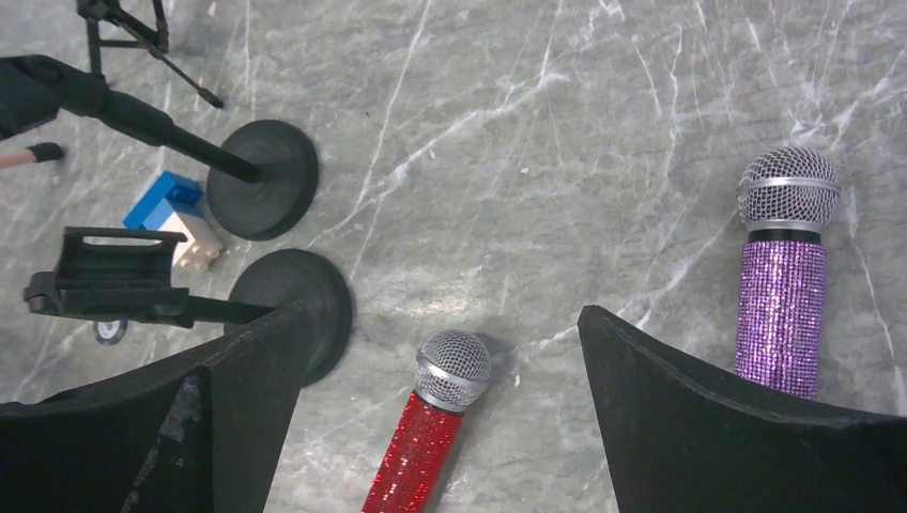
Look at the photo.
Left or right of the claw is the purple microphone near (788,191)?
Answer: Right.
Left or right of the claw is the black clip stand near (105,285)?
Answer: Left.
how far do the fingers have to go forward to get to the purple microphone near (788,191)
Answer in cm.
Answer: 11.1 centimetres.
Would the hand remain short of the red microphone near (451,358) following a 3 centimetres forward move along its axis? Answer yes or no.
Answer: Yes.
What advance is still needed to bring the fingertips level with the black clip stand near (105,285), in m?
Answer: 0.043 metres.
